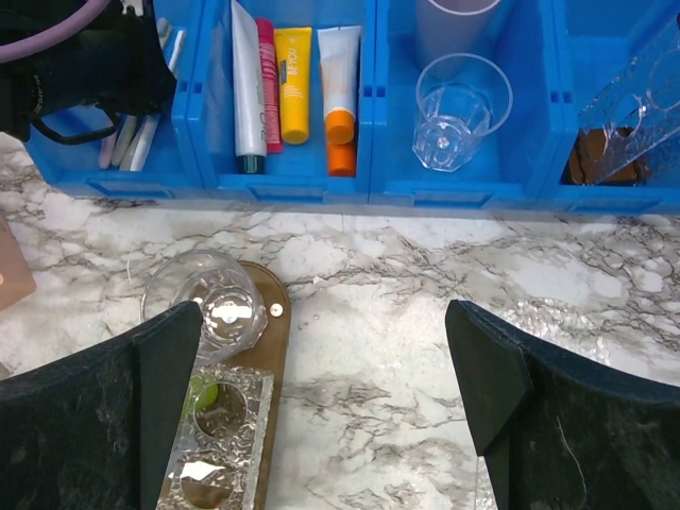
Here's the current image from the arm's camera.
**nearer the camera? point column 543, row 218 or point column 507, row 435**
point column 507, row 435

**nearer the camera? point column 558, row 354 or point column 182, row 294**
point column 558, row 354

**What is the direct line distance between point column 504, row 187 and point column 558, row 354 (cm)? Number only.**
31.4

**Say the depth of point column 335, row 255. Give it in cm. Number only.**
42.4

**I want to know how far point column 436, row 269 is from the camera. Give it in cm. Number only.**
41.8

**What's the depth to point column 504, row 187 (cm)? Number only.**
37.9

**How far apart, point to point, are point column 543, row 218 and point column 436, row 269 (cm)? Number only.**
12.5

